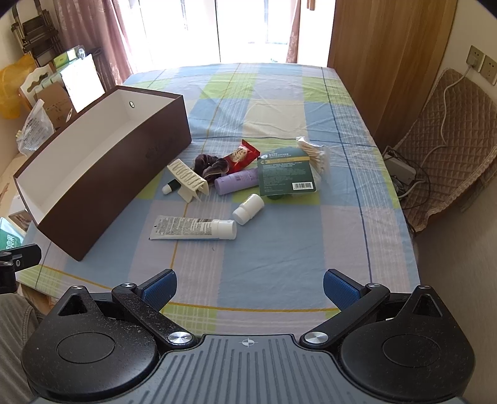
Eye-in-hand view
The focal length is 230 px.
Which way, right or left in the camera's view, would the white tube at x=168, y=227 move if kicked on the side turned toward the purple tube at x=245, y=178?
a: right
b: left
b
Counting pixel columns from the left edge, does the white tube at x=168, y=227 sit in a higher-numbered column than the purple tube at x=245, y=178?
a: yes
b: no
b
